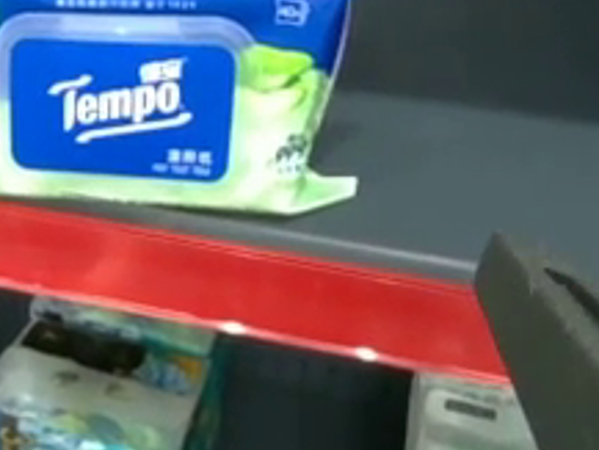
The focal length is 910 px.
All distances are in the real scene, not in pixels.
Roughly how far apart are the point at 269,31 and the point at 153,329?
29.3 centimetres

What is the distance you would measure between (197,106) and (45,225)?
0.09 m

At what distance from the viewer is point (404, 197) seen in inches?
17.29

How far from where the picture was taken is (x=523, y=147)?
19.29 inches

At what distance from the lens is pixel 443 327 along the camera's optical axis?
0.40m

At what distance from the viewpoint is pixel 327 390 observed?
86.3 cm

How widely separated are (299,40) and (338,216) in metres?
0.08

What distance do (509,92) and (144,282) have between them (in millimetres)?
236

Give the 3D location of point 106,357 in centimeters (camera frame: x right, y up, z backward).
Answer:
(-12.8, -8.8, -59.4)

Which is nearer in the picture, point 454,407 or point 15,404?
point 15,404

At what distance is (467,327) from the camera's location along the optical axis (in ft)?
1.32

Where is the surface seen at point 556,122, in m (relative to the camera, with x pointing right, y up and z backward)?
(0.124, 0.050, -0.514)

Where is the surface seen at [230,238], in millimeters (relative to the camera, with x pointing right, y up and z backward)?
(-31, -6, -401)

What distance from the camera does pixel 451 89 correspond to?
0.53m

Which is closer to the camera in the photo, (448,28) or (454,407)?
(448,28)

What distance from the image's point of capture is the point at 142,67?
379 millimetres

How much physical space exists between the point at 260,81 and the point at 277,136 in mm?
24

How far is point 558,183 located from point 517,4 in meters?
0.18

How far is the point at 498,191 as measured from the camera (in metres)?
0.46

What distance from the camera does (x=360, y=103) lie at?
50.5 centimetres
